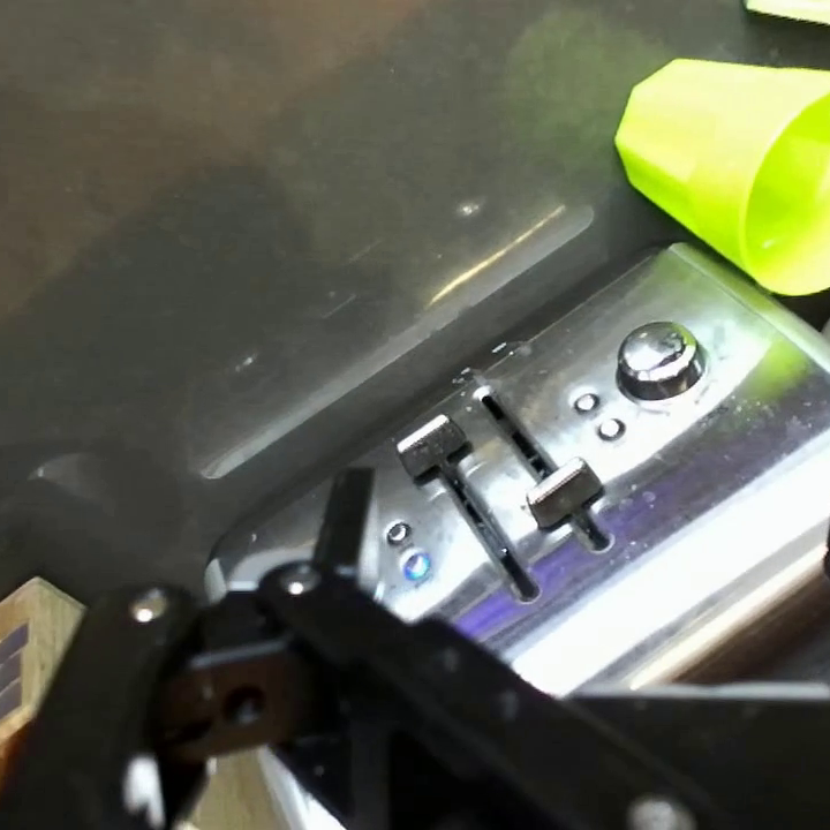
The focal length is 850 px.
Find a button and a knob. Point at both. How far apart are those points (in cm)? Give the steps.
Button: pixel (416, 565), depth: about 35.1 cm
Knob: pixel (658, 360), depth: about 35.1 cm
Difference across the image: about 13.2 cm
Depth difference = 35.1 - 35.1 = 0.0 cm
Distance = sqrt(difference across the image^2 + depth difference^2) = sqrt(13.2^2 + 0.0^2) = 13.2 cm
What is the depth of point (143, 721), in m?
0.088
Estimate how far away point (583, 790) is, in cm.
7.1
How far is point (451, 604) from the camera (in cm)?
33.5
